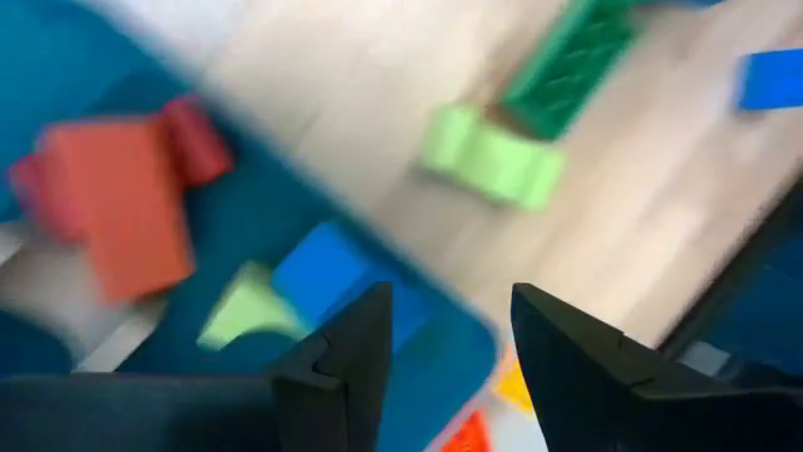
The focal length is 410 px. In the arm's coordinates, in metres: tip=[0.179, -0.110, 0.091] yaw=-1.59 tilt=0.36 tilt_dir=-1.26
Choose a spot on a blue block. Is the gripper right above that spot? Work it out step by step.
Blue block: at (319, 271)
Where the gripper would land: (360, 226)
Offset right in the image ~ -0.027 m
Offset up in the image ~ -0.003 m
Image right, in the arm's axes = (cos(yaw), sin(yaw)) = (cos(-1.59), sin(-1.59)) = (-0.019, -1.000)
Image up, in the arm's axes = (-sin(yaw), cos(yaw)) = (1.000, -0.019)
Move = offset right * image right + offset up * image up = -0.027 * (-0.019, -1.000) + (-0.003) * (1.000, -0.019) = (-0.002, 0.027) m
Goal = tip + move = (0.179, -0.110) + (-0.002, 0.027) = (0.177, -0.083) m
Distance to move = sqrt((-0.002)**2 + 0.027**2) = 0.027 m
Lined up (within 0.02 m)? 0.027 >= 0.02, so no
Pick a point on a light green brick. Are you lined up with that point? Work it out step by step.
Light green brick: at (493, 158)
Where the gripper would land: (360, 226)
Offset right in the image ~ 0.063 m
Offset up in the image ~ 0.032 m
Image right, in the arm's axes = (cos(yaw), sin(yaw)) = (cos(-1.59), sin(-1.59)) = (-0.019, -1.000)
Image up, in the arm's axes = (-sin(yaw), cos(yaw)) = (1.000, -0.019)
Move = offset right * image right + offset up * image up = 0.063 * (-0.019, -1.000) + 0.032 * (1.000, -0.019) = (0.031, -0.064) m
Goal = tip + move = (0.179, -0.110) + (0.031, -0.064) = (0.210, -0.174) m
Distance to move = sqrt(0.031**2 + (-0.064)**2) = 0.071 m
Lined up (within 0.02 m)? 0.071 >= 0.02, so no
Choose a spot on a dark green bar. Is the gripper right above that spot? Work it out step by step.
Dark green bar: at (571, 63)
Where the gripper would land: (360, 226)
Offset right in the image ~ 0.097 m
Offset up in the image ~ 0.075 m
Image right, in the arm's axes = (cos(yaw), sin(yaw)) = (cos(-1.59), sin(-1.59)) = (-0.019, -1.000)
Image up, in the arm's axes = (-sin(yaw), cos(yaw)) = (1.000, -0.019)
Move = offset right * image right + offset up * image up = 0.097 * (-0.019, -1.000) + 0.075 * (1.000, -0.019) = (0.073, -0.098) m
Goal = tip + move = (0.179, -0.110) + (0.073, -0.098) = (0.252, -0.208) m
Distance to move = sqrt(0.073**2 + (-0.098)**2) = 0.122 m
Lined up (within 0.02 m)? 0.122 >= 0.02, so no
